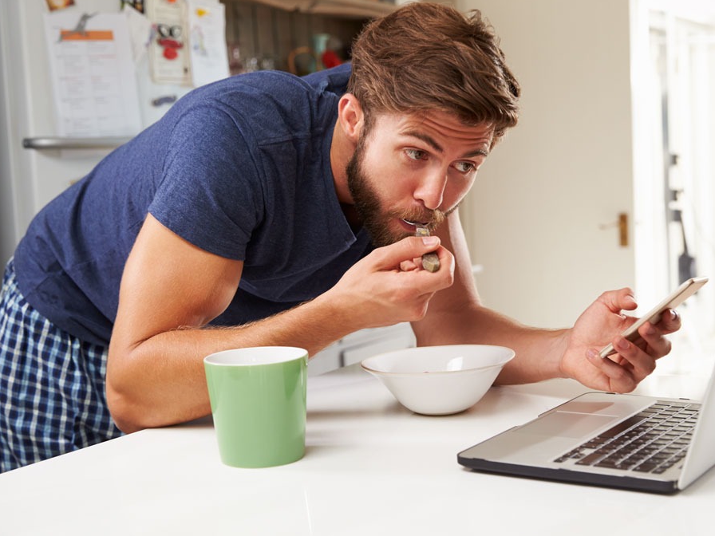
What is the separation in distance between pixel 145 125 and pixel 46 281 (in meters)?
1.06

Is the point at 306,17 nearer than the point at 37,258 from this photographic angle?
No

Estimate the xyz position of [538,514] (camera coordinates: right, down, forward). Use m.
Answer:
(0.14, 0.19, 0.68)

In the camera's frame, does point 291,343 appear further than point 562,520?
Yes

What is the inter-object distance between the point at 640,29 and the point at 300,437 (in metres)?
3.46

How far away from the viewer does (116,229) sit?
131 centimetres

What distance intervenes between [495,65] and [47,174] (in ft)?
4.55

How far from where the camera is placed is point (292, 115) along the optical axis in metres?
1.24

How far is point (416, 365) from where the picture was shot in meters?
1.12

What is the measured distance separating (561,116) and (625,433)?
3241 mm

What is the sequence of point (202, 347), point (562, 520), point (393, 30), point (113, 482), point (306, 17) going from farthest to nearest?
point (306, 17) → point (393, 30) → point (202, 347) → point (113, 482) → point (562, 520)

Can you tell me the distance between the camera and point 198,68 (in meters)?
2.50

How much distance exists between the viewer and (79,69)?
219cm

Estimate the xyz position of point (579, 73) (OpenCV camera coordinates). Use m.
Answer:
(0.98, -0.86, 3.85)

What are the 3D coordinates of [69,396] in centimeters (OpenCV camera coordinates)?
(-45, 20, 138)

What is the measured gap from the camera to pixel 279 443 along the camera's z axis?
850mm

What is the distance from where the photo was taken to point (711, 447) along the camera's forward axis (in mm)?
748

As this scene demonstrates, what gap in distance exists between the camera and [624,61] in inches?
147

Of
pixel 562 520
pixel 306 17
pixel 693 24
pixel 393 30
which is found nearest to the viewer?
pixel 562 520

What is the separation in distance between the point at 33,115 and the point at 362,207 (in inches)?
47.5

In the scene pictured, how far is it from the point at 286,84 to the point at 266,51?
88.8 inches

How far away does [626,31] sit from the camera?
3.71 meters

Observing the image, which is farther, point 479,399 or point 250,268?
point 250,268
